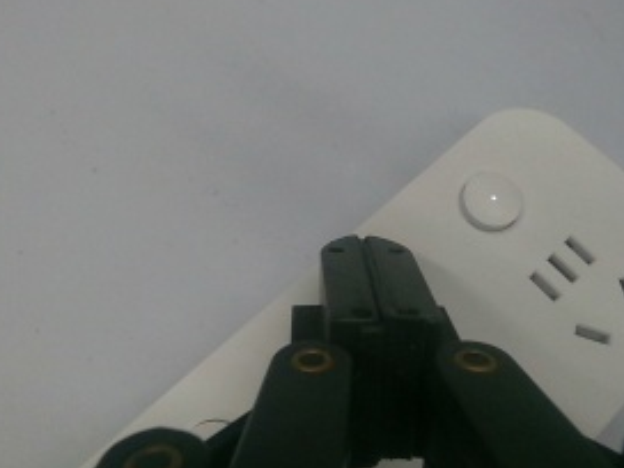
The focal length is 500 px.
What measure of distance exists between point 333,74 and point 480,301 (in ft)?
0.306

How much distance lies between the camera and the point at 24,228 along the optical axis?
0.475 ft

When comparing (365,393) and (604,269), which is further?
(604,269)

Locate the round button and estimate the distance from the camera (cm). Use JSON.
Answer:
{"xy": [489, 200], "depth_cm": 11.7}

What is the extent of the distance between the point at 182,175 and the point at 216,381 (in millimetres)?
72

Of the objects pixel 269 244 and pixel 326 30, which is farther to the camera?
pixel 326 30

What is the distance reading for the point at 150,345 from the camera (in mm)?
135

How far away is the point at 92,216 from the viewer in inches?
5.78

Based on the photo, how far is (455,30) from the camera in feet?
0.573

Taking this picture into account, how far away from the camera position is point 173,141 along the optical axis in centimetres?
15.6

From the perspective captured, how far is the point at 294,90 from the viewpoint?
0.164m

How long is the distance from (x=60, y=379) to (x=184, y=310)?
0.037 meters

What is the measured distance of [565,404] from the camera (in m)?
0.104

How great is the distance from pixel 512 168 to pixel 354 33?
8.1 cm

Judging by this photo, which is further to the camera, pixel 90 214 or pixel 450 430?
pixel 90 214

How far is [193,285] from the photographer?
141 millimetres

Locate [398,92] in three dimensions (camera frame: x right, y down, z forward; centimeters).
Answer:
(2.8, -4.6, 16.6)

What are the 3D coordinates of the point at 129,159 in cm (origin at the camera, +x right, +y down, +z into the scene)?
(-5.6, -2.3, 15.4)
